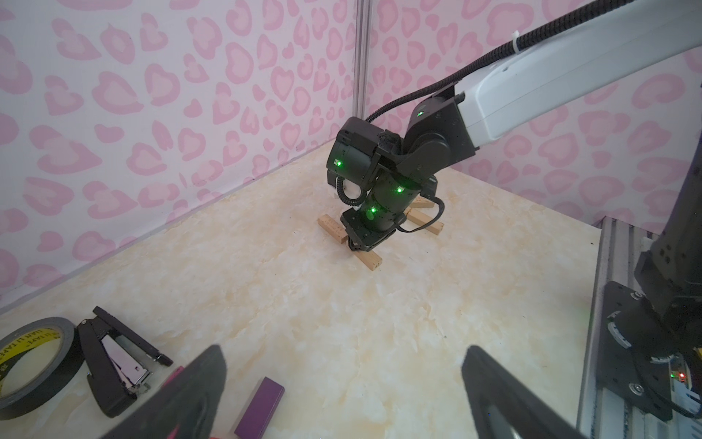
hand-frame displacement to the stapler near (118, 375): 11 inches left / 9 inches down / 5 inches forward
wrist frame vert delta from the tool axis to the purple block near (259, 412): 9 inches down
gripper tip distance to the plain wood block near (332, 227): 17 inches
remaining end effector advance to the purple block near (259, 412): 4 inches
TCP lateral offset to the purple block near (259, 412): 4 inches left
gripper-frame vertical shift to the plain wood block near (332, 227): 6 inches down
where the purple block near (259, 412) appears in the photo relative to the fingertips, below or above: below
